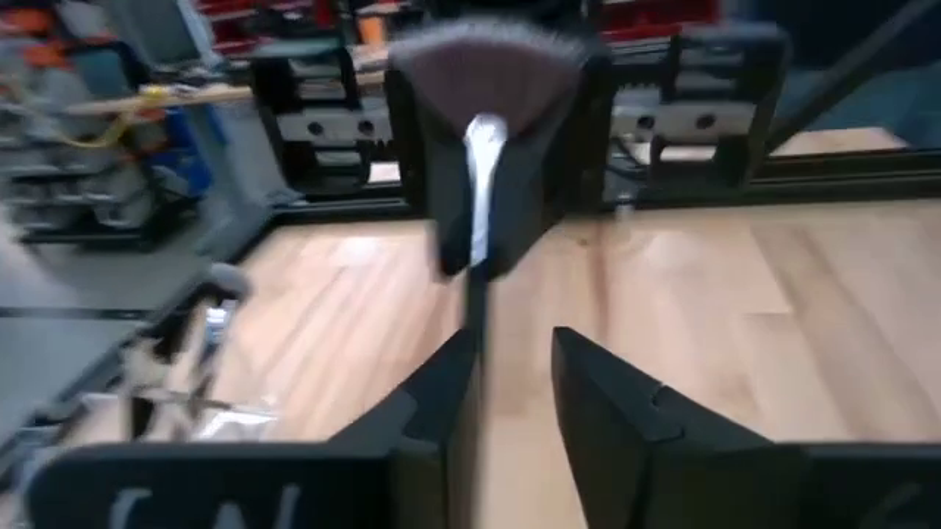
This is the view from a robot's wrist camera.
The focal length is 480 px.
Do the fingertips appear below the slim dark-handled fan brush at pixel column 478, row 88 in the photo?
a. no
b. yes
b.

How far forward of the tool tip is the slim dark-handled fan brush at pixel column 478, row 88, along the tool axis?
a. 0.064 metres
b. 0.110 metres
a.

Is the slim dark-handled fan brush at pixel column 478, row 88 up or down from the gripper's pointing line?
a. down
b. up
b.

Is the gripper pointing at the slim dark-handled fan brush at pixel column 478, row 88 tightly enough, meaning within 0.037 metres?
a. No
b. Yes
a.

